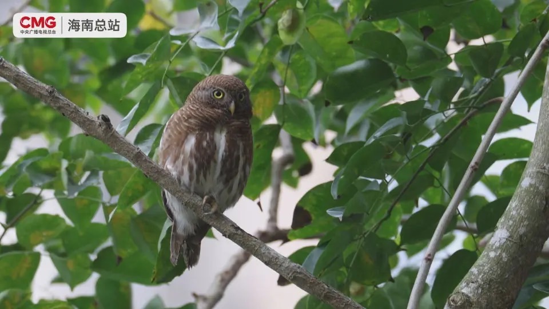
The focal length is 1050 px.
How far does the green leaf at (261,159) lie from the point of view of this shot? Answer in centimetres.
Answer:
110.4
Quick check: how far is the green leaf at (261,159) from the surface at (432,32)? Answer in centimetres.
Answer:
22.5
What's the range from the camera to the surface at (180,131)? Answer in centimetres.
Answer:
109.6
